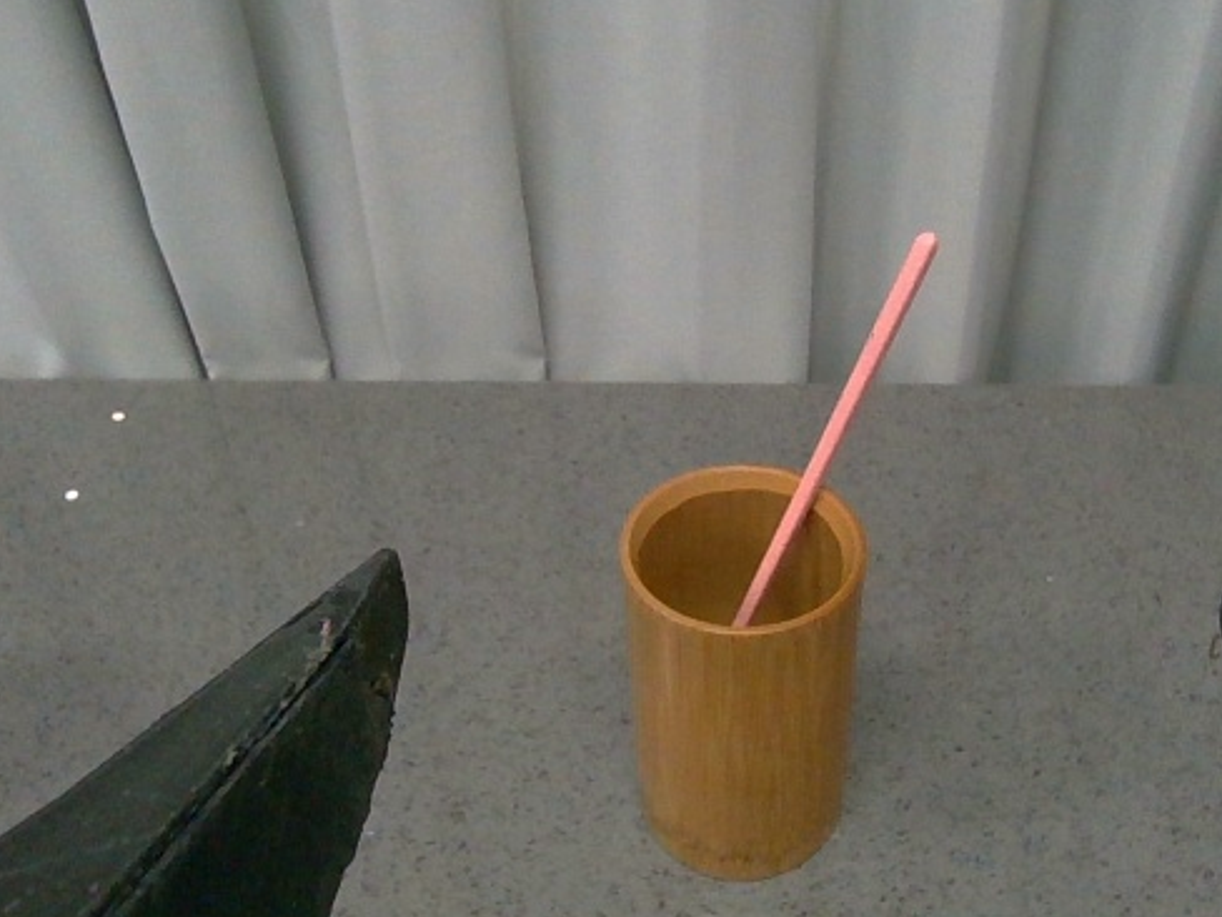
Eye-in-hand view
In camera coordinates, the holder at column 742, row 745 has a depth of 31.8 centimeters.
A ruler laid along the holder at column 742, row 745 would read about 14.6 centimeters.
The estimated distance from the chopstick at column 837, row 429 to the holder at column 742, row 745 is 10.7 centimeters.
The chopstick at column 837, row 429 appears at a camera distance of 33.8 centimeters.
